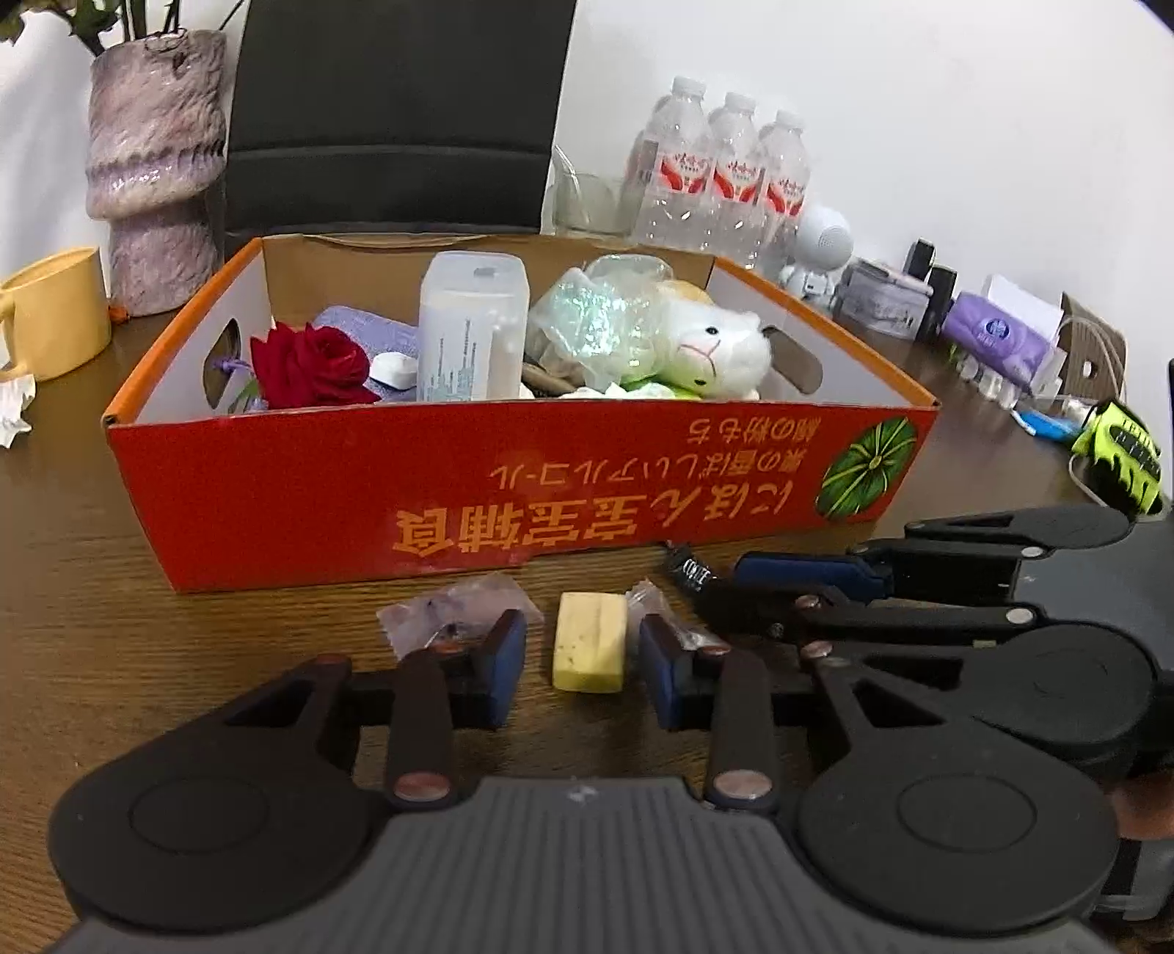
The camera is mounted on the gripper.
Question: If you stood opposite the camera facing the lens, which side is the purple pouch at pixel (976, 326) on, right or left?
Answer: Left

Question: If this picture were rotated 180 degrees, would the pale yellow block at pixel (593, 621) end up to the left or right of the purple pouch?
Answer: Right

